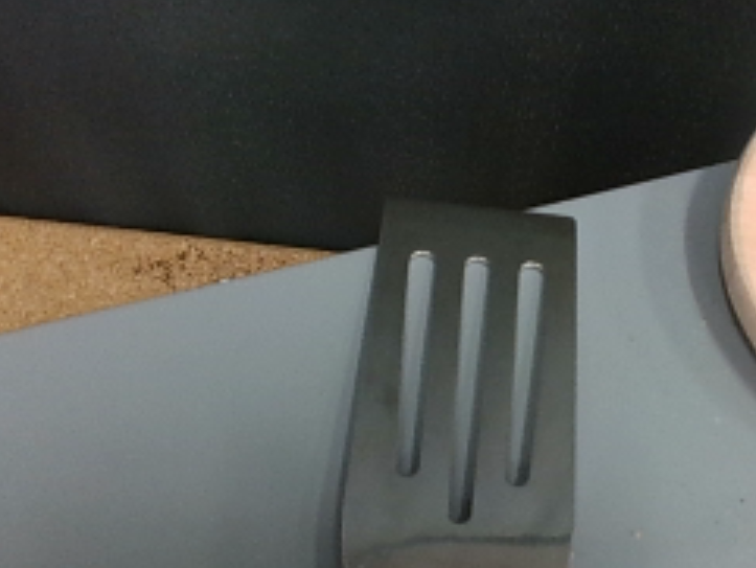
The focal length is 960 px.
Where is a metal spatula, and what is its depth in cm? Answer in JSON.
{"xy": [462, 466], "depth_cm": 18.3}
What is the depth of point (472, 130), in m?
0.408
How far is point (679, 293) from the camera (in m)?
0.204
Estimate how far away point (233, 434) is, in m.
0.179
